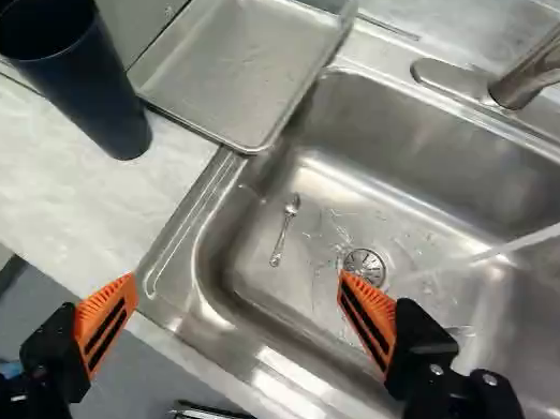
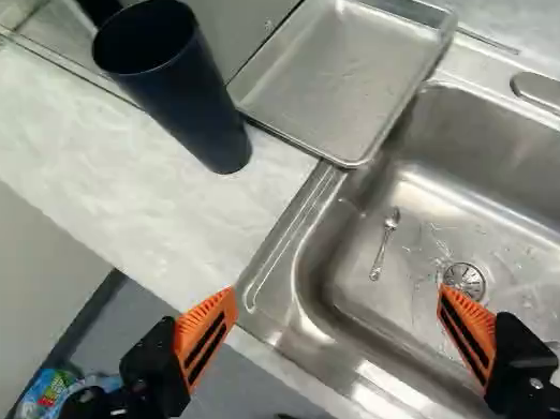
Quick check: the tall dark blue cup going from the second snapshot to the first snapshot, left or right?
left
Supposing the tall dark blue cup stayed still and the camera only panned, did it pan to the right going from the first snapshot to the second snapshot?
no
